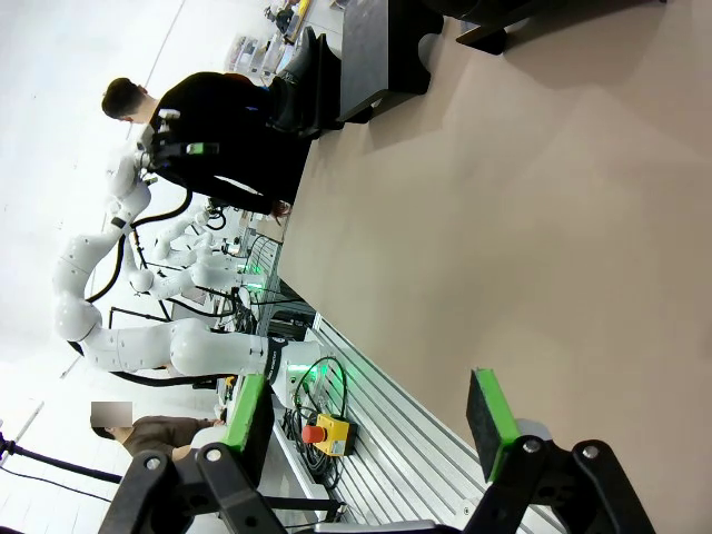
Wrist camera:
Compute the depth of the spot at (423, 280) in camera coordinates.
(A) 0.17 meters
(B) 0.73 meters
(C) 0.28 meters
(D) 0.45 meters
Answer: D
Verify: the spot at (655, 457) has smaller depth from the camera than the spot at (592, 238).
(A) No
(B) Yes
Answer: B
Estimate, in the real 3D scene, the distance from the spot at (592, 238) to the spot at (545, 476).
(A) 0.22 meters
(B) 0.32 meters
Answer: A
